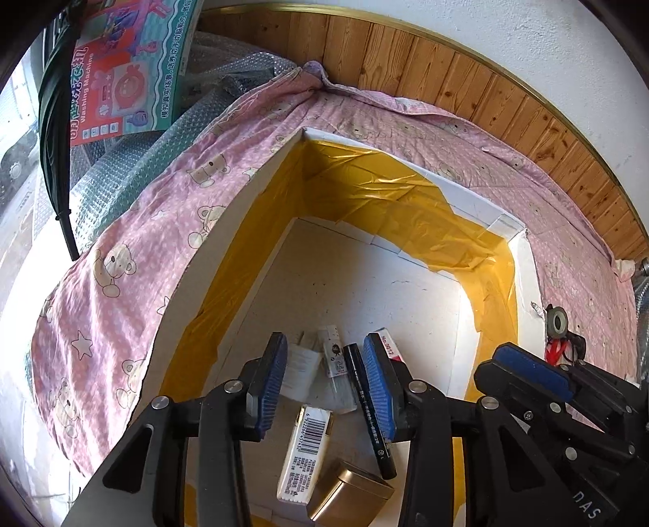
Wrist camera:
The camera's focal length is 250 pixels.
Query: Does this frame include the box?
Result: Yes
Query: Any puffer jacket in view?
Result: No
